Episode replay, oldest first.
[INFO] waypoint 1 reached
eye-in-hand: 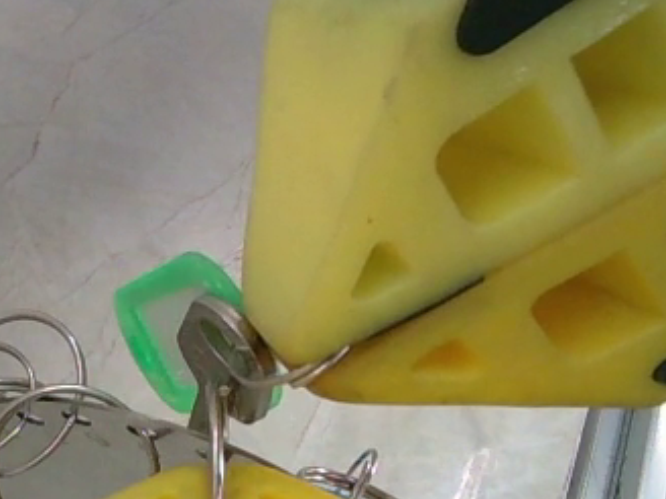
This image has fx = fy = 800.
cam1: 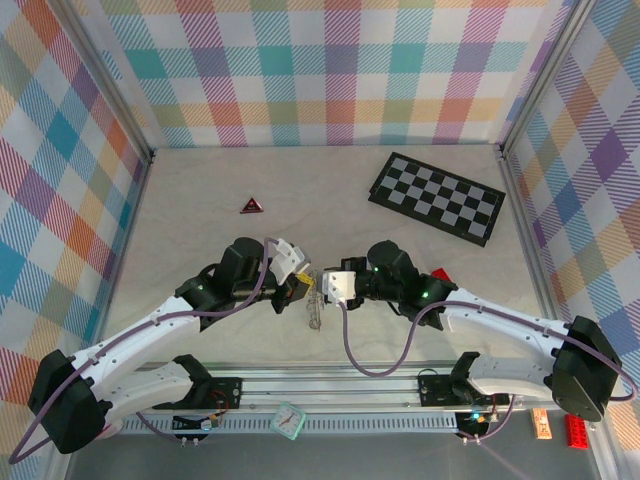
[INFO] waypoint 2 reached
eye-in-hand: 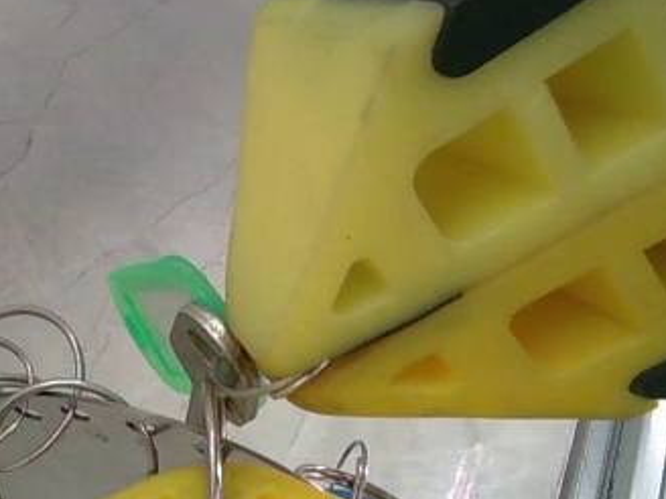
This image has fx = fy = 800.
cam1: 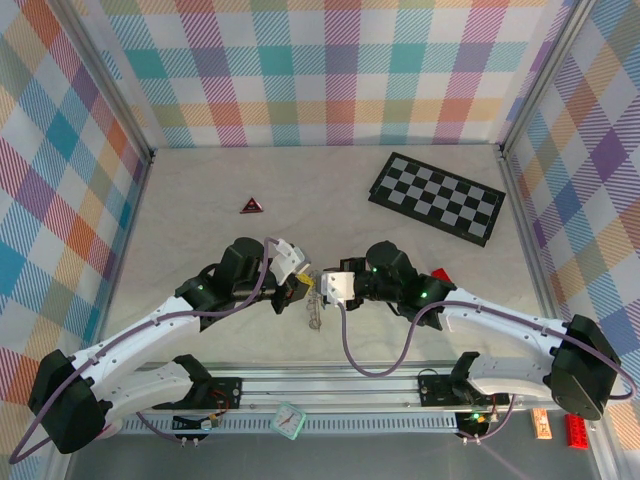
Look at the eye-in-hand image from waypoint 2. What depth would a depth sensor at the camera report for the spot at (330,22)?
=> roughly 7.0 cm
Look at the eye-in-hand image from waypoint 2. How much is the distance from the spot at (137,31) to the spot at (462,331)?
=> roughly 29.7 cm
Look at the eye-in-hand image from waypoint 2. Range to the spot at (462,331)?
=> roughly 8.0 cm
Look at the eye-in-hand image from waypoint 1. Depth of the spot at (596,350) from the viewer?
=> roughly 8.5 cm
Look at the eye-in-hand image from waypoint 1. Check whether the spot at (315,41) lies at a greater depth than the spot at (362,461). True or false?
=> false
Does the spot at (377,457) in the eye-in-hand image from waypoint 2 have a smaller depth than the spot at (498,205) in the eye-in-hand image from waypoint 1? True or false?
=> false
